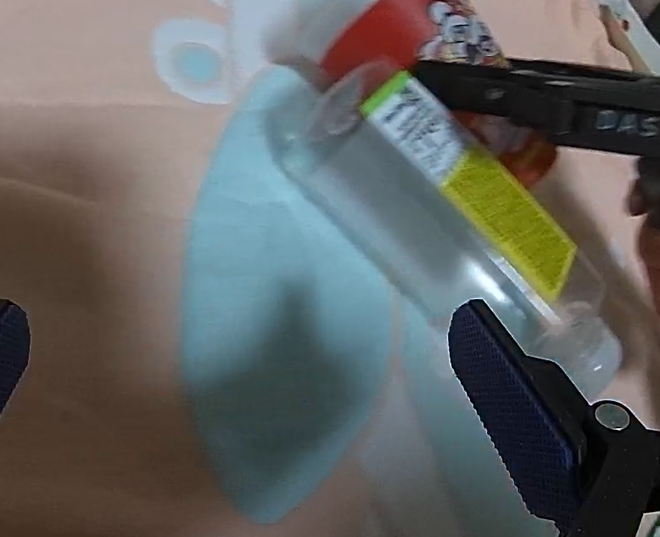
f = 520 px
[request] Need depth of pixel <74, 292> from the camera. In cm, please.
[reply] about 15.1 centimetres
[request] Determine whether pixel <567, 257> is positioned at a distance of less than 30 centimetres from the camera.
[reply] yes
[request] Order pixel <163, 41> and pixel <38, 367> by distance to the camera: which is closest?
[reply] pixel <38, 367>
